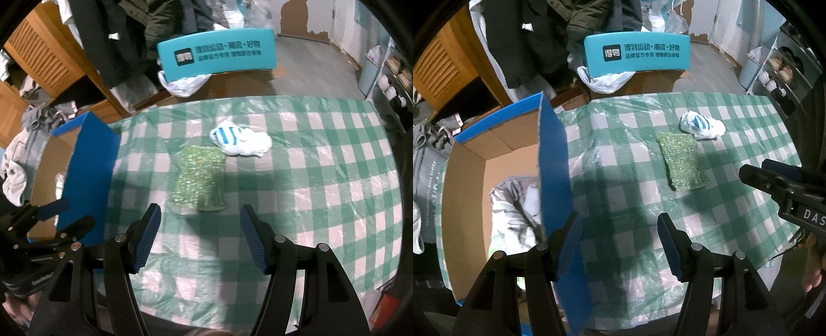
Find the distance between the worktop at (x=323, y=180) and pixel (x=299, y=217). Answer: I get 0.08 m.
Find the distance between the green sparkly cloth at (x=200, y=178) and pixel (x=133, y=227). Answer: I get 0.17 m.
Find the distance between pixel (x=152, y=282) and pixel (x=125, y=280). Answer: I get 0.21 m.
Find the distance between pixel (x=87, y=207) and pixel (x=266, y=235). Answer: I get 0.28 m.
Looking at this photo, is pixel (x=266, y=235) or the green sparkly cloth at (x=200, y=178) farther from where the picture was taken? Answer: The green sparkly cloth at (x=200, y=178) is farther.
